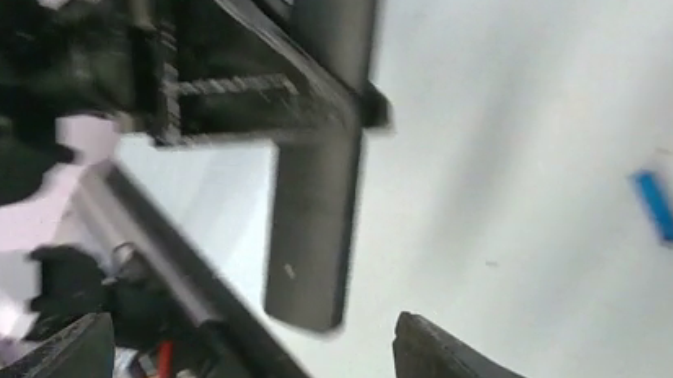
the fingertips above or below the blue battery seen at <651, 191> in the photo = Below.
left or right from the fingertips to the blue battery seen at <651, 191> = Right.
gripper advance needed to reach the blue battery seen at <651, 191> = 0.15 m.
